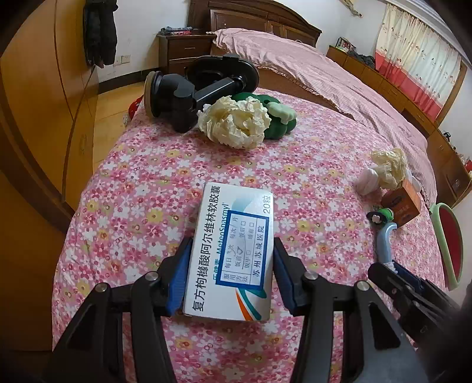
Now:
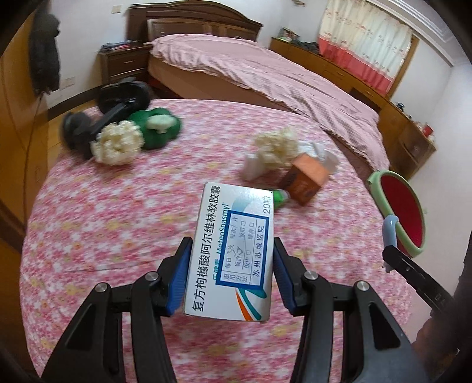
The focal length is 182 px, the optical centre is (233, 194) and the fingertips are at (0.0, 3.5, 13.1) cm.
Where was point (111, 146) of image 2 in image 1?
[233, 123]
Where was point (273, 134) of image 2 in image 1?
[393, 155]
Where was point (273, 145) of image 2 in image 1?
[392, 165]
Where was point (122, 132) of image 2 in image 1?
[253, 110]
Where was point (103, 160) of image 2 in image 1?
[213, 137]
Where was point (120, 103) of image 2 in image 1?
[225, 78]
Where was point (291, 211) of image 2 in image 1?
[392, 231]
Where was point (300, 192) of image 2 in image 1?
[400, 215]
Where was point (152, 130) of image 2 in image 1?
[275, 118]
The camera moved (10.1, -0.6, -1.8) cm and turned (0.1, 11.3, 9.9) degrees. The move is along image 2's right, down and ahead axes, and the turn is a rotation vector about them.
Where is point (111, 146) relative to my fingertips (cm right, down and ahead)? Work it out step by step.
Match in image 1: (233, 123)
Lens distortion: too large to triangulate
Depth ≈ 17.3 cm
Right of the camera ≈ -14.4 cm
Down from the camera ≈ -5.7 cm
From the fingertips = (right, down, depth) − fingertips = (-14.4, -5.7, 17.3) − (0.0, 3.5, 13.1) = (-14.4, -9.2, 4.2) cm
Would the fingertips close on that exact spot? no
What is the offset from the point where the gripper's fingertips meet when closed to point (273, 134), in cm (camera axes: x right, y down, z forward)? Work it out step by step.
Match in image 1: (393, 155)
Lens distortion: too large to triangulate
Depth ≈ 20.5 cm
Right of the camera ≈ 4.8 cm
Down from the camera ≈ -7.2 cm
From the fingertips = (right, down, depth) − fingertips = (4.8, -7.2, 20.5) − (0.0, 3.5, 13.1) = (4.8, -10.7, 7.4) cm
Would the fingertips close on that exact spot? no
